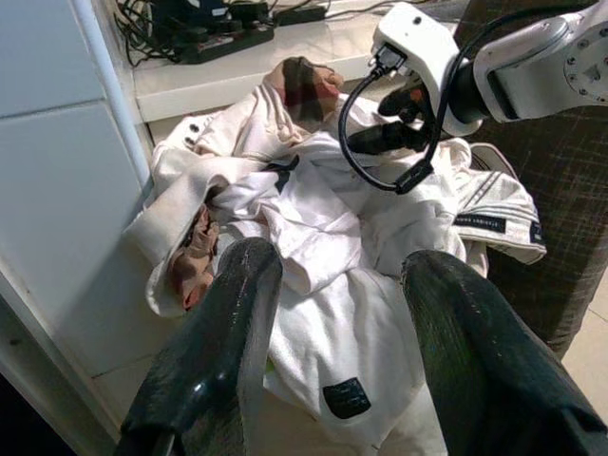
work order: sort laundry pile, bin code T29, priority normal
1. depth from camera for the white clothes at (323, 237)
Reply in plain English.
From the lens, the white clothes at (323, 237) are about 0.309 metres away.
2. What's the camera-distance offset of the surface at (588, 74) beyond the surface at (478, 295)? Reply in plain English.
The depth gap between the surface at (478, 295) and the farther surface at (588, 74) is 0.162 metres.
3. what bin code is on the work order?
the bin code is T29.
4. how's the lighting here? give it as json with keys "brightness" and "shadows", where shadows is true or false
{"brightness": "bright", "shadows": true}
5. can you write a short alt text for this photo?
a robot hand reaches into a pile of mostly white laundry on the floor, seen from between two black gripper fingers.
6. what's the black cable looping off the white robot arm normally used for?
a cable like that normally carries power or data to a device.
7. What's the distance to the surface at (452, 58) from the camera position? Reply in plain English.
The distance between the lens and the surface at (452, 58) is 0.302 metres.
